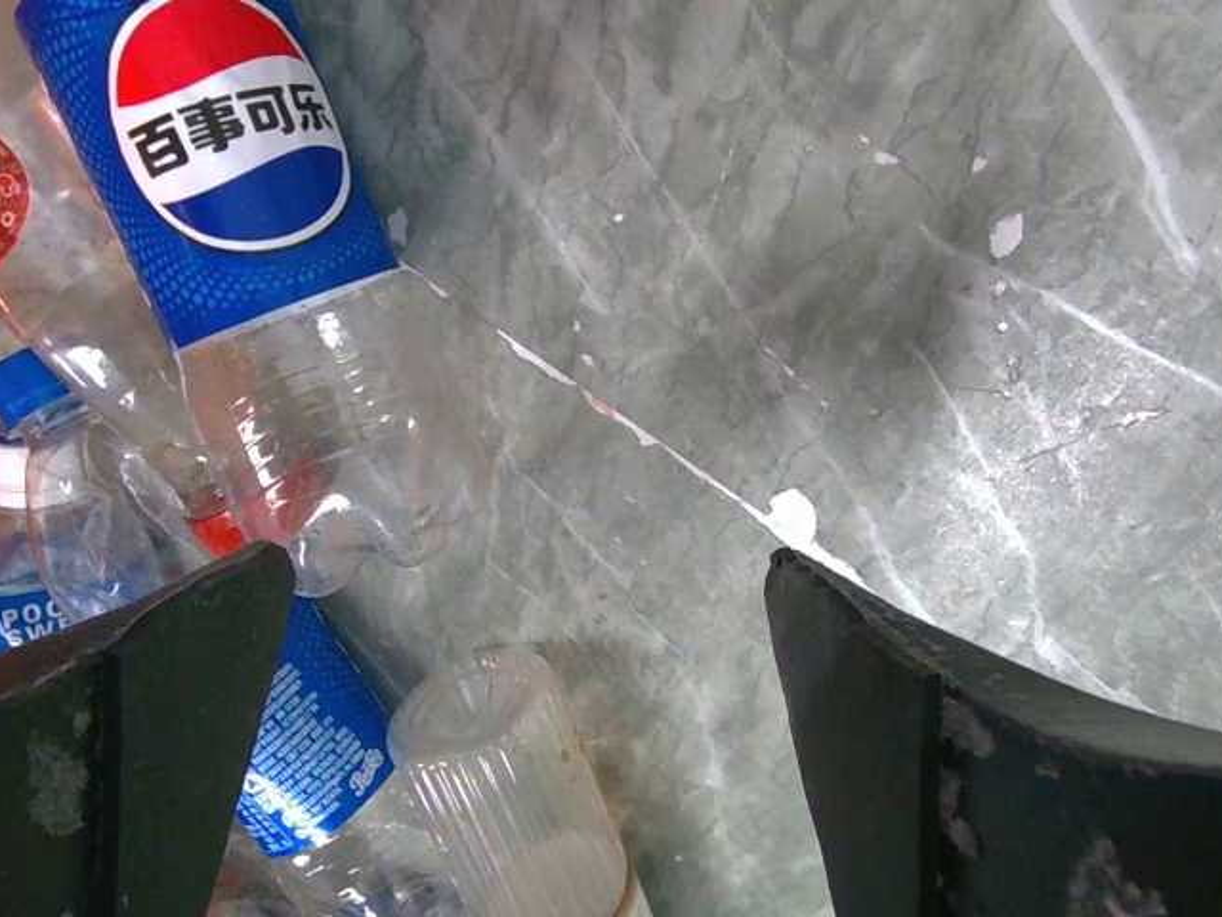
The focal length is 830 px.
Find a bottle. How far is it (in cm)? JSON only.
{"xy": [327, 405], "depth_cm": 18.8}
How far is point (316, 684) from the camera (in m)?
0.257
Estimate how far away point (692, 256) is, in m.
0.190
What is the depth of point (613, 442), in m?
0.218
